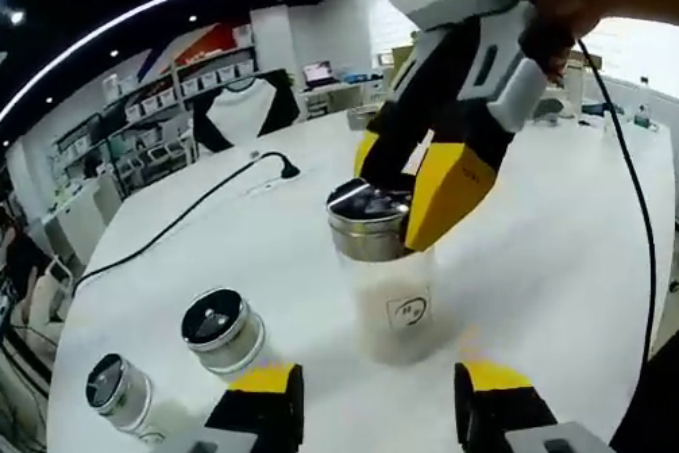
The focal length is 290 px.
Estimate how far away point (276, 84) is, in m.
1.00
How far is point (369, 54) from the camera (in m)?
3.65
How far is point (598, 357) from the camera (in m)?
0.16
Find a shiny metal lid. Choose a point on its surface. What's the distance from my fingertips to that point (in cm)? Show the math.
Where the fingertips would meet: pixel (376, 351), depth ≈ 12.4 cm
Shiny metal lid: pixel (367, 217), depth ≈ 12.7 cm
Forward = object depth - fingertip depth = 12.7 - 12.4 = 0.3 cm
Right of the fingertips ≈ -0.4 cm
Down from the fingertips ≈ -6.1 cm
Total distance = sqrt(forward^2 + right^2 + down^2) = sqrt(0.3^2 + (-0.4)^2 + (-6.1)^2) = 6.1 cm
